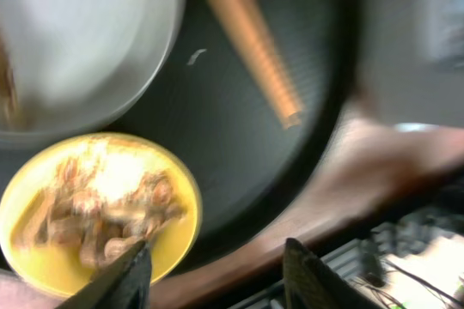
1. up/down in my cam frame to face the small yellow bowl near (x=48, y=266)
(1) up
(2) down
(2) down
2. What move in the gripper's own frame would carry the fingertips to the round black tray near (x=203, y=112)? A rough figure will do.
Left: 0.01 m, up: 0.00 m, forward: 0.15 m
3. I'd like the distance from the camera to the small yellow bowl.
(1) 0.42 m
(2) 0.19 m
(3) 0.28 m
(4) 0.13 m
(2) 0.19 m
